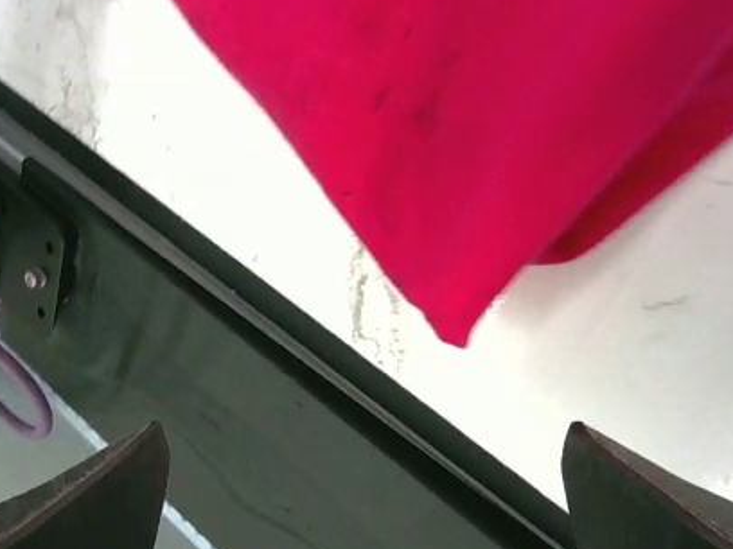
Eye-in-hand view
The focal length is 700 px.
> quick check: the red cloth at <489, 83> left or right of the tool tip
Right
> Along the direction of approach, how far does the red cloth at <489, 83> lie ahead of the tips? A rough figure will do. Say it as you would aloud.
Nine centimetres
